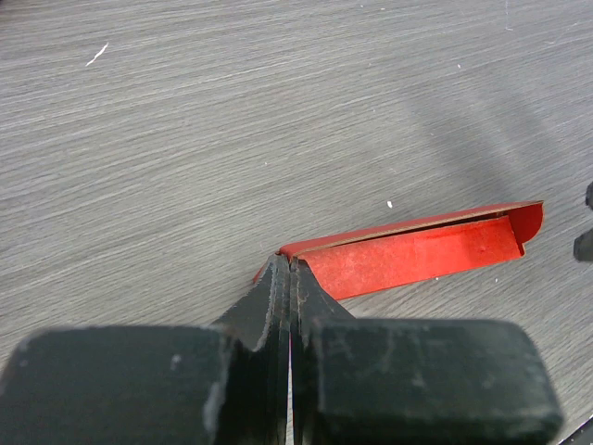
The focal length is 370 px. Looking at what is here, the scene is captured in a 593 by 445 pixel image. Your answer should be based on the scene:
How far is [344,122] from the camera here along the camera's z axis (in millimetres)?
287

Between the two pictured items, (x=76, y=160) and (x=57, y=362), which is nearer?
(x=57, y=362)

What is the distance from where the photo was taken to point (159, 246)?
0.22 m

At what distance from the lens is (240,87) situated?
0.911 ft

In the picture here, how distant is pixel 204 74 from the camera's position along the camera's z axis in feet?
0.90

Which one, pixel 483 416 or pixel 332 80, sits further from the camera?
pixel 332 80

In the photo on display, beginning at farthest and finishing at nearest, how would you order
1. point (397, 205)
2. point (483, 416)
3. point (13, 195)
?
point (397, 205) > point (13, 195) > point (483, 416)

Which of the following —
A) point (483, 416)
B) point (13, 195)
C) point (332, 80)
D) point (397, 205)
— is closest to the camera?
point (483, 416)

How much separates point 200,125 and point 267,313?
0.670 ft

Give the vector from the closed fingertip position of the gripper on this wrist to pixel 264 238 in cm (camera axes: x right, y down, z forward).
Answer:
(-1.8, -0.9, 9.1)

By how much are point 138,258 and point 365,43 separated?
263mm

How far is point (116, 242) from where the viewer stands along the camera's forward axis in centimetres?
21.9

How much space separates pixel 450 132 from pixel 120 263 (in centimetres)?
27.3

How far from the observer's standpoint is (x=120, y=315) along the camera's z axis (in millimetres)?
205

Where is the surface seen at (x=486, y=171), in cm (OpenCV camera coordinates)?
(15.8, -4.4, 30.2)

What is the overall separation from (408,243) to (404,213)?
0.357 feet

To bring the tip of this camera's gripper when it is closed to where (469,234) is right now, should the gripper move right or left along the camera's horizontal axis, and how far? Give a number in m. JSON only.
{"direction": "right", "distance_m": 0.086}

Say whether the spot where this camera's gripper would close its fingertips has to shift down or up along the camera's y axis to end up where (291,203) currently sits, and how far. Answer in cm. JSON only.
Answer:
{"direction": "up", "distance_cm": 3.3}

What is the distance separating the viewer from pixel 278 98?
282mm

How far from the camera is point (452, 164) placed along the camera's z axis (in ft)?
0.97

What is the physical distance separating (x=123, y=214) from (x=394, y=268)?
0.545 ft

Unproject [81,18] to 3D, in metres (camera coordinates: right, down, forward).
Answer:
(-0.162, -0.154, 0.269)

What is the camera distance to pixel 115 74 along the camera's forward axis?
258mm

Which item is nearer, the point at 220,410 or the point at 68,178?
the point at 220,410

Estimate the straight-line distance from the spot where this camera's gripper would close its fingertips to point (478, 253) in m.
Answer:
0.10

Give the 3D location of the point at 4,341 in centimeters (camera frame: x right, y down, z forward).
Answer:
(-15.4, 6.1, 18.9)

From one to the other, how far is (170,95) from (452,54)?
26.3 cm
